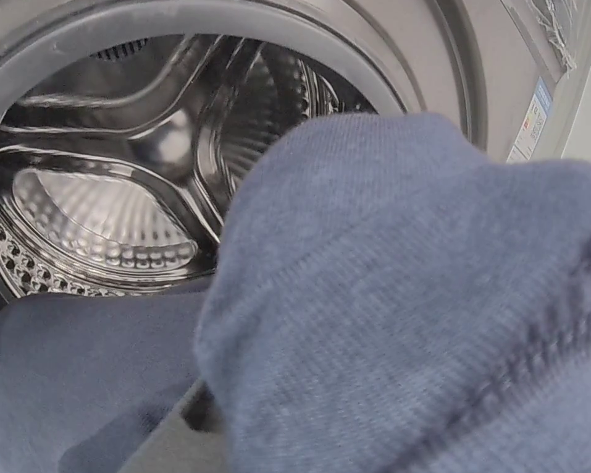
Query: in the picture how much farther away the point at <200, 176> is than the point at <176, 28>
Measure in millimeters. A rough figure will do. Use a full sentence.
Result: The point at <200, 176> is more remote from the camera than the point at <176, 28> by 340 millimetres.
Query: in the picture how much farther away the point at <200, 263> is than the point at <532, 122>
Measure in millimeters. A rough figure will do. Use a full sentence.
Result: The point at <200, 263> is more remote from the camera than the point at <532, 122> by 274 millimetres.
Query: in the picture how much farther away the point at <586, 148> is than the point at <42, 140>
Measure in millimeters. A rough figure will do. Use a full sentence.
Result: The point at <586, 148> is more remote from the camera than the point at <42, 140> by 1363 millimetres.
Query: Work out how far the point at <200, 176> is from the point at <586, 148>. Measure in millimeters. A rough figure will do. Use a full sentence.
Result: The actual distance between the point at <200, 176> and the point at <586, 148> is close to 2532 millimetres.
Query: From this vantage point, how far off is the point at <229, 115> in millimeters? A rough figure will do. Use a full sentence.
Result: In camera coordinates, the point at <229, 115> has a depth of 416 millimetres.
